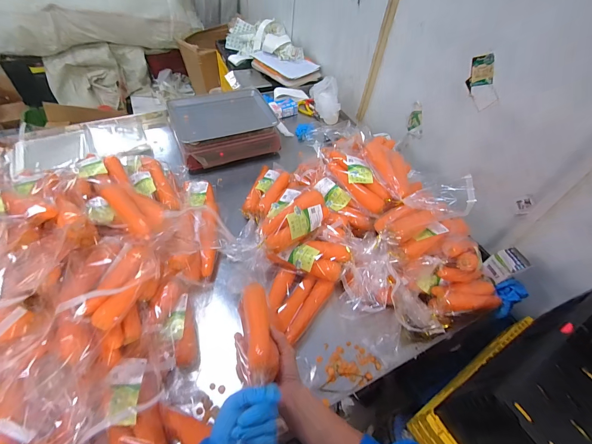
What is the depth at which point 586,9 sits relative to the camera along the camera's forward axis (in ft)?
1.85

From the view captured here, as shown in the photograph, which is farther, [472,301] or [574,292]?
[574,292]

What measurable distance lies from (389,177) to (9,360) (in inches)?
30.30

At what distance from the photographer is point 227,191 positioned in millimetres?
910

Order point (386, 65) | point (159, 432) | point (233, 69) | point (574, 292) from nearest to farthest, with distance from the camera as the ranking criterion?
1. point (159, 432)
2. point (574, 292)
3. point (386, 65)
4. point (233, 69)

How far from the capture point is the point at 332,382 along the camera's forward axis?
23.87 inches

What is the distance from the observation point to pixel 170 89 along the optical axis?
2.00 meters

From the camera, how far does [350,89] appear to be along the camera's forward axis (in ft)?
4.19

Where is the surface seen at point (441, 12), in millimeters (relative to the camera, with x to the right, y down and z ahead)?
(404, -580, 816)

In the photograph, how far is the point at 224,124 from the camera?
37.96 inches

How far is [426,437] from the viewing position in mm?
619

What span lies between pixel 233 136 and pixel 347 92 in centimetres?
62.6

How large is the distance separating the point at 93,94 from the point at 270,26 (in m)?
1.21

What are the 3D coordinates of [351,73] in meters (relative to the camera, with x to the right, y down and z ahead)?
(0.233, -0.628, 1.245)

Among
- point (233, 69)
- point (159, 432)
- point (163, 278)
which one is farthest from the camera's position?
point (233, 69)

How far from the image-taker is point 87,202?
64.2 cm

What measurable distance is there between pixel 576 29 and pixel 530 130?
0.665 feet

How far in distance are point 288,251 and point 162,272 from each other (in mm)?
286

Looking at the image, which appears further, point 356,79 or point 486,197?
point 356,79

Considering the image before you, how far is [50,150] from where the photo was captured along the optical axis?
3.108 feet

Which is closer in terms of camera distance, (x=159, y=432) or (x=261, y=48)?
(x=159, y=432)

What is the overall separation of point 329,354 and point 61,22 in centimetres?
226.7

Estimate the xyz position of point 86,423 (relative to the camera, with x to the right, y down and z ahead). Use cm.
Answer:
(-32.0, 30.8, 45.1)
